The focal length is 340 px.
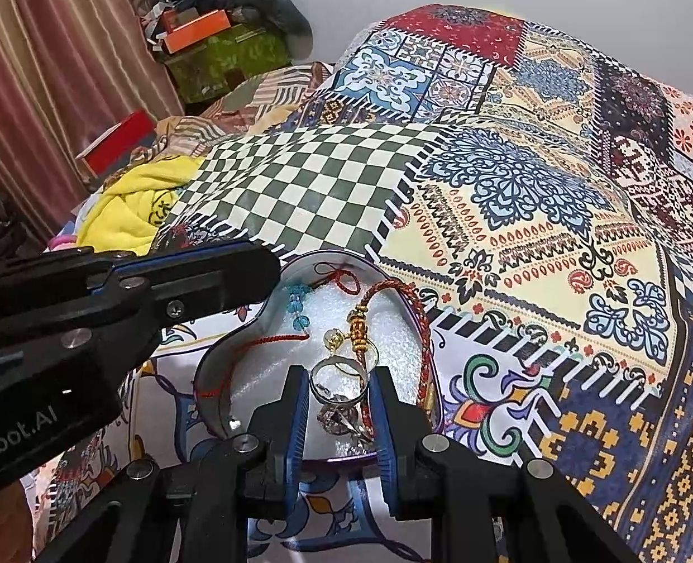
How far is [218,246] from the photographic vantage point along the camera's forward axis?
4.15 inches

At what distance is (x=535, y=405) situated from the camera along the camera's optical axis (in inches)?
5.01

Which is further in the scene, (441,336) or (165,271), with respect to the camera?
(441,336)

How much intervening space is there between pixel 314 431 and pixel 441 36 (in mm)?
599

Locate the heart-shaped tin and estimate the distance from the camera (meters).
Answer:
(216,371), 0.137 meters

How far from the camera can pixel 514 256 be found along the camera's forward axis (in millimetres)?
157

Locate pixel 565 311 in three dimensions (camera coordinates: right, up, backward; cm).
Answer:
(10.2, -1.3, -13.6)

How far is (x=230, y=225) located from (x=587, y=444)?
246mm

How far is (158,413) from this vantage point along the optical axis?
151mm

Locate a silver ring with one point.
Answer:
(337,374)

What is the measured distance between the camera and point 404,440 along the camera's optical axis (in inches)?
3.11

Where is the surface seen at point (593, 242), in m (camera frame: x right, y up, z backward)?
(0.137, 0.023, -0.155)

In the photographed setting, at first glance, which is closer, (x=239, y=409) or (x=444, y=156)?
(x=239, y=409)

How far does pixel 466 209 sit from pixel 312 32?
1640 mm

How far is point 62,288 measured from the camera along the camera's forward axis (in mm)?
89

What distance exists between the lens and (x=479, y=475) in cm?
6.4

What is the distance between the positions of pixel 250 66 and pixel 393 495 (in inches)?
64.77

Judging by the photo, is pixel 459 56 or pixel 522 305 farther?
pixel 459 56

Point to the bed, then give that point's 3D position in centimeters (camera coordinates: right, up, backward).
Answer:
[540,237], at (10.2, 2.4, -16.0)

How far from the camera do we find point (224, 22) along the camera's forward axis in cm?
105.8
